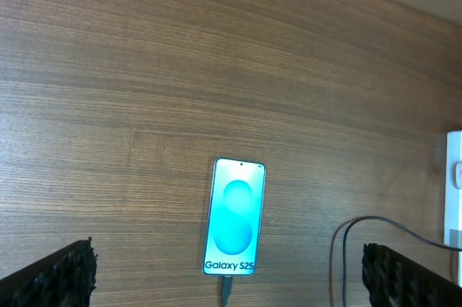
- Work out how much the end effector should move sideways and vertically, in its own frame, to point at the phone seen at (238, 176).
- It's 0.2in right and 4.5in down in the gripper's frame.
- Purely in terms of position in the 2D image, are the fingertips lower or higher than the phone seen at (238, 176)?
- The fingertips are lower in the 2D image.
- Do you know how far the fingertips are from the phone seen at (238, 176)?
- Looks like 10.9in.
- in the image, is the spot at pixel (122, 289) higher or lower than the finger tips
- The spot at pixel (122, 289) is lower in the image.
